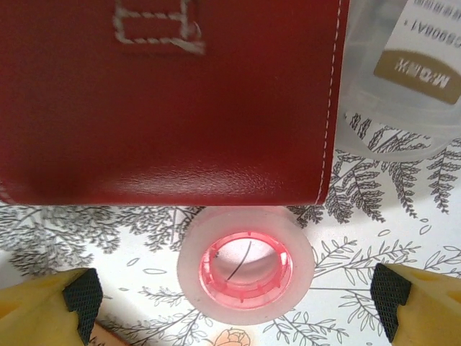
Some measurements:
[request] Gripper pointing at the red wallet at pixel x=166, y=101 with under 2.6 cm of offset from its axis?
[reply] nope
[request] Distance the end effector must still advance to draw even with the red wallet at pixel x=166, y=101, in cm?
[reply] Only counting the approach direction, the red wallet at pixel x=166, y=101 is forward of the fingertip plane by 0.9 cm.
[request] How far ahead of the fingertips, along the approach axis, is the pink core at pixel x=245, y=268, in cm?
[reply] The along-axis distance from the fingertips to the pink core at pixel x=245, y=268 works out to 1.8 cm.
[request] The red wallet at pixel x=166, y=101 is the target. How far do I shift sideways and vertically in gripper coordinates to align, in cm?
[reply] The alignment correction needed for the red wallet at pixel x=166, y=101 in the gripper's own frame is 1.9 cm left and 5.7 cm up.
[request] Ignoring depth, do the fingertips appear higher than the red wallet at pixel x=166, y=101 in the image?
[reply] Nope.
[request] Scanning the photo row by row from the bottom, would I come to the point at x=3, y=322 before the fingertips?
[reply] Yep.
